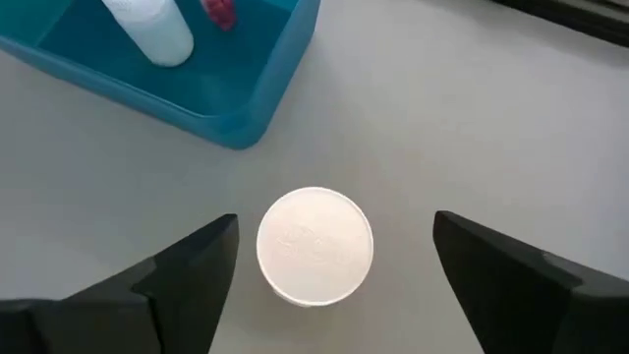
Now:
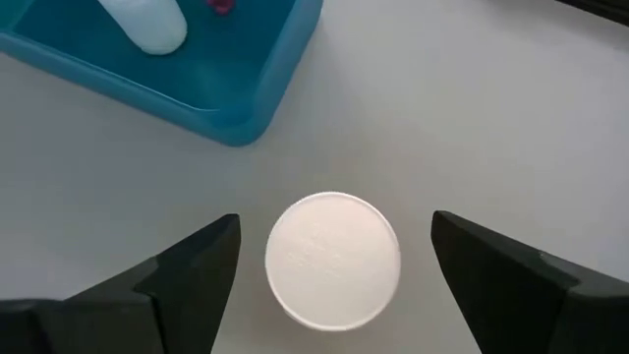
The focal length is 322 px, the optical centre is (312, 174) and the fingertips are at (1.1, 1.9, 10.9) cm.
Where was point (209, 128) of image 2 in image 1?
[212, 133]
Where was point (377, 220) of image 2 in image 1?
[355, 212]
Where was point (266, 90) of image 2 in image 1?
[263, 98]
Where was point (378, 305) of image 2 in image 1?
[353, 286]
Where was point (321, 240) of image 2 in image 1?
[305, 228]
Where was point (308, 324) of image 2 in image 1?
[293, 301]
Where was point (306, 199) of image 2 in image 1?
[292, 193]
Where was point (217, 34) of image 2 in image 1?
[221, 48]
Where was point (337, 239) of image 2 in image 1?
[319, 227]
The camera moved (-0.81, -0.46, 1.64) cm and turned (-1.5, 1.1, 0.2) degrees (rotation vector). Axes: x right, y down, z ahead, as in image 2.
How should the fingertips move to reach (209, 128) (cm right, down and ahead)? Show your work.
In image 1: (212, 133)
Lens distortion: small
Without the rotation = (212, 133) rotated by (1.5, -1.1, -0.2) degrees = (205, 124)
Parallax in x = 205 - 209 = -4 px, too small to triangulate
Depth by eye: about 14.6 cm
Right of the camera = (x - centre x) * depth / focal length = (209 - 312) * 14.6 / 322 = -4.7 cm
Down from the camera = (y - centre y) * depth / focal length = (128 - 174) * 14.6 / 322 = -2.1 cm
Offset = (right, down, depth) - fingertips = (-4.7, -2.1, 14.6) - (1.1, 1.9, 10.9) = (-5.8, -4.0, 3.7) cm
Between the fingers? no
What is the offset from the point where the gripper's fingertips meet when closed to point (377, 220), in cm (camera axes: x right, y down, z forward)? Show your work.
In image 1: (355, 212)
Lens distortion: small
Without the rotation = (355, 212) rotated by (1.5, -1.1, -0.2) degrees = (349, 203)
Parallax in x = 349 - 377 = -28 px
Pixels from centre = 349 - 312 = 37 px
Depth = (focal length * move right - pixels from centre * move ahead) / parallax = (322 * (-0.81) - 37 * 1.64) / (-28) = (-260.82 - 60.68) / (-28) = -321.5 / (-28) = 11.5 cm
Right of the camera = (x - centre x) * depth / focal length = (377 - 312) * 11.5 / 322 = 2.3 cm
Down from the camera = (y - centre y) * depth / focal length = (220 - 174) * 11.5 / 322 = 1.6 cm
Offset = (right, down, depth) - fingertips = (2.3, 1.6, 11.5) - (1.1, 1.9, 10.9) = (1.2, -0.3, 0.6) cm
Between the fingers? maybe
